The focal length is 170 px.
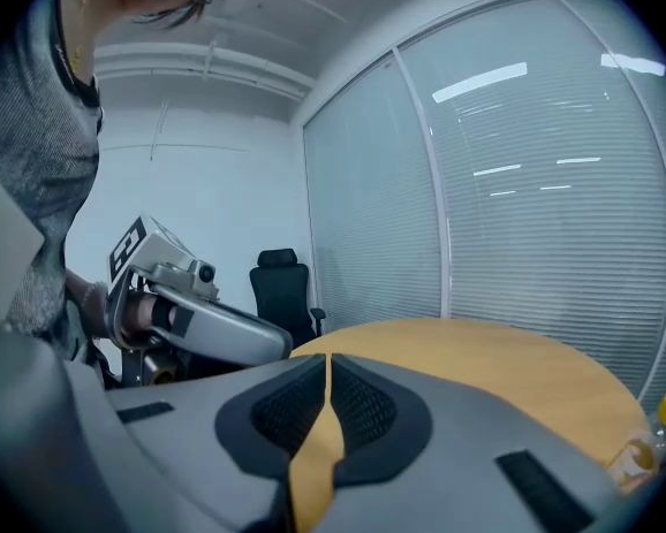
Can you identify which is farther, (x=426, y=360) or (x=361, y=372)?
(x=426, y=360)

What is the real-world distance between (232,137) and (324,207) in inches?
46.07

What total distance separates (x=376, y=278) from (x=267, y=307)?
3.028 feet

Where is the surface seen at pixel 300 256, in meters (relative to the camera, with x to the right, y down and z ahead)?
(-0.319, -0.101, 1.661)

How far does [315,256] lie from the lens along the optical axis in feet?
5.003

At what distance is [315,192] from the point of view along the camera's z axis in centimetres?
142.6

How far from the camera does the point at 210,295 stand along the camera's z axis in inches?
5.83

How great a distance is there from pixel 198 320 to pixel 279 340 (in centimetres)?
5.3

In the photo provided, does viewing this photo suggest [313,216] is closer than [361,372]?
No

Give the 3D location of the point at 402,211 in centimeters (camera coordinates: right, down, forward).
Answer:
(37.6, -29.8, 88.1)

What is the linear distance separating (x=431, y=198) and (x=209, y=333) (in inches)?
37.17

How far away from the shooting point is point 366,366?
0.280ft

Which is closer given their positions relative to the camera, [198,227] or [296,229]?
[198,227]

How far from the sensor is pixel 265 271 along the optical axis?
1.443 m

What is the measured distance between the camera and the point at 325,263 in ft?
4.682

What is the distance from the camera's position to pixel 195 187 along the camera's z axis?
3.787 feet

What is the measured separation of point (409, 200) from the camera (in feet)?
2.762
